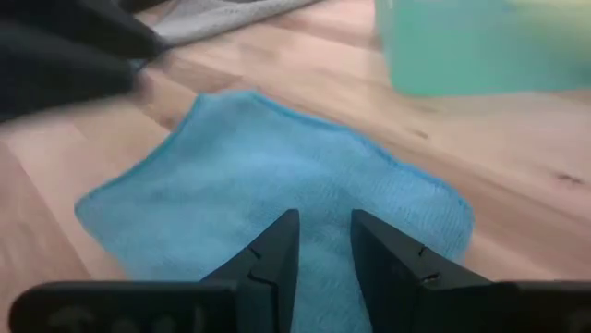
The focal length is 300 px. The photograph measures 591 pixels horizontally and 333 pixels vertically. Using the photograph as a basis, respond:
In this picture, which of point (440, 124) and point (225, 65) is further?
point (225, 65)

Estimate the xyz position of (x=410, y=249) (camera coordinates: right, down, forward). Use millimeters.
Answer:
(28, 20, 72)

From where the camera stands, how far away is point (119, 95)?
101 millimetres

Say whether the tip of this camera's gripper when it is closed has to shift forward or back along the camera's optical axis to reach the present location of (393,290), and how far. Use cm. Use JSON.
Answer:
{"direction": "back", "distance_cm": 3.9}

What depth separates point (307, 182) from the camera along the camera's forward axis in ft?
0.45

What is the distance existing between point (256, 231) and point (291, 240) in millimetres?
55

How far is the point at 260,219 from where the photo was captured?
5.25 inches

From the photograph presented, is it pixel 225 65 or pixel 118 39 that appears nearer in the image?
pixel 118 39

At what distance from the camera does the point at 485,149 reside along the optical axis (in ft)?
0.56

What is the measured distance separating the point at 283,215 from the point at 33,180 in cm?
20.6

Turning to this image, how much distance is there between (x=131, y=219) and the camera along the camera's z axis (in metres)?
0.15

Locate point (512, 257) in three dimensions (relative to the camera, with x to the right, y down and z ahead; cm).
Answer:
(9.3, 3.8, 12.8)

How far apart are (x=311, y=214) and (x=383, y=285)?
56 millimetres

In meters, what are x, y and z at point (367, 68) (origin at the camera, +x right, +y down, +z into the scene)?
(0.058, -0.082, 0.248)

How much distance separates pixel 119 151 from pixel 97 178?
0.03m

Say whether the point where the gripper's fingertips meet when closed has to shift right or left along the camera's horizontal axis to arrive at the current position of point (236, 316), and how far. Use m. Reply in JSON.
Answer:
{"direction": "left", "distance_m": 0.018}

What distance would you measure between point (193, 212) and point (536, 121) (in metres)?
0.20

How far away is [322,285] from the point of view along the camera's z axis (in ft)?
0.38

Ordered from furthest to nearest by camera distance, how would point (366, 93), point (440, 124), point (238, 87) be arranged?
point (238, 87), point (366, 93), point (440, 124)

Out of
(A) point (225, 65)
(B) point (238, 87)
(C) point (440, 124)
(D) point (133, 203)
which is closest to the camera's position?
(D) point (133, 203)

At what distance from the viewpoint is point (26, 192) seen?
19.7cm

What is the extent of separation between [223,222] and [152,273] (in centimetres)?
3.7

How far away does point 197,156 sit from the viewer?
0.17m

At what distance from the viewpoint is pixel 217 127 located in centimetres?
17.2

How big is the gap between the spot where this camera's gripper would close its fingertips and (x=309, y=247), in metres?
0.02

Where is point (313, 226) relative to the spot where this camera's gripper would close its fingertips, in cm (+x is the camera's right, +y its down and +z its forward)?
(-0.3, 0.6, 1.8)

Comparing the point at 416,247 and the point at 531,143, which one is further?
the point at 531,143
